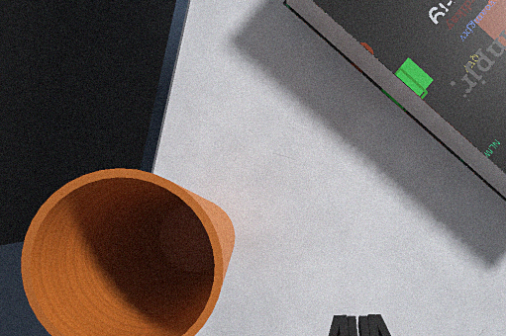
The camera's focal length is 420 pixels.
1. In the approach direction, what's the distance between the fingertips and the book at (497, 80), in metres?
0.154 metres along the approach axis.
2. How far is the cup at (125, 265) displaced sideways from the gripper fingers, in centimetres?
For the cup at (125, 265): 10.3 centimetres left.
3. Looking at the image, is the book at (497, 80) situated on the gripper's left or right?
Right, no doubt.
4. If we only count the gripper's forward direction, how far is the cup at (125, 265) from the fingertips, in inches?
2.9 inches ahead.
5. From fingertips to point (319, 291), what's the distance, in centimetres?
About 15.1 centimetres straight-line.
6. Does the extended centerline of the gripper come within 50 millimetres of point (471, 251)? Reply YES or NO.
NO
